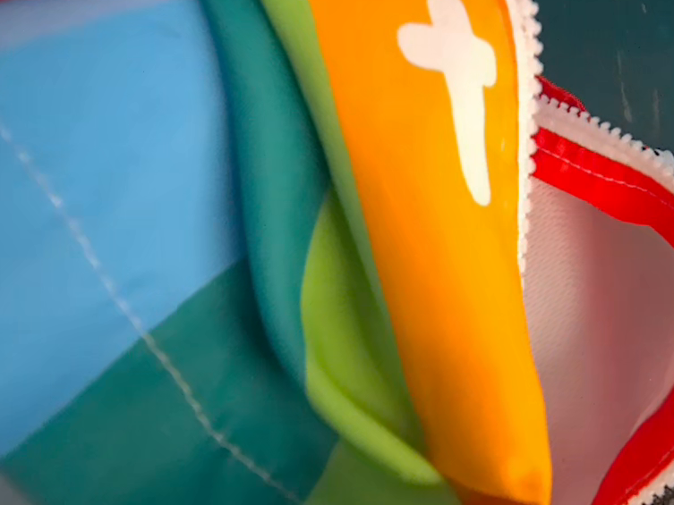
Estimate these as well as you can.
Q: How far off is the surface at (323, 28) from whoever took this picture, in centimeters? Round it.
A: 9
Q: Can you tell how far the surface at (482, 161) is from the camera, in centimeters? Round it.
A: 10
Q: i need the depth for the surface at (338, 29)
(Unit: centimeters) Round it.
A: 9
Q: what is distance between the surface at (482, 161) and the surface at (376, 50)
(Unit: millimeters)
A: 24
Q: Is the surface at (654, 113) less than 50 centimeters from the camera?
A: Yes
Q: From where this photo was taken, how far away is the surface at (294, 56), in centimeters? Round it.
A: 9
